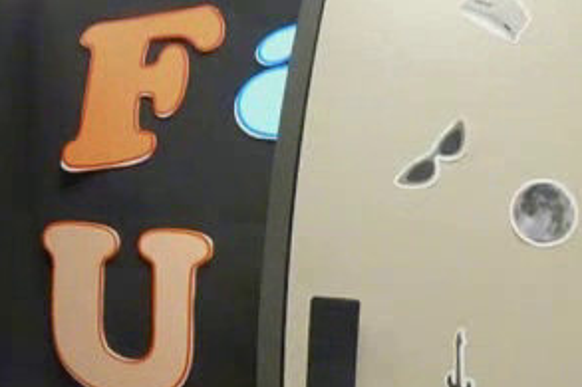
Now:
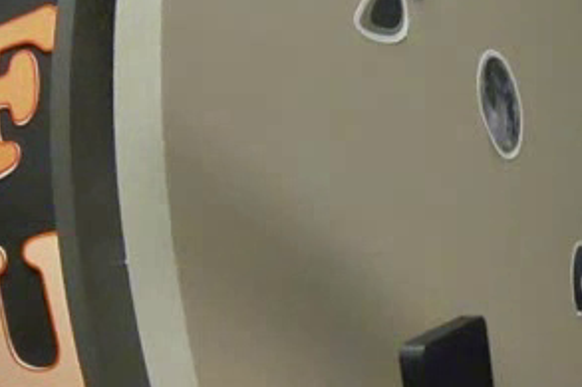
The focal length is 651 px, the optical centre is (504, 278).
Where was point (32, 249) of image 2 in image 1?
[149, 241]
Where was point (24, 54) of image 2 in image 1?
[177, 48]
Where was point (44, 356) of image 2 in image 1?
[135, 348]
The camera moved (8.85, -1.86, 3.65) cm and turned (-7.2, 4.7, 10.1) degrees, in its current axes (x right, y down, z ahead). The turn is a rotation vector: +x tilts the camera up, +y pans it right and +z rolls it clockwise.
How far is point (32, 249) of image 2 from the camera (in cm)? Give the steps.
Match in image 1: (149, 241)
Lens distortion: too large to triangulate
Depth ~ 77.4 cm
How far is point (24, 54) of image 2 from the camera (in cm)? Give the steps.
Match in image 1: (177, 48)
Lens distortion: too large to triangulate
Depth ~ 75.2 cm
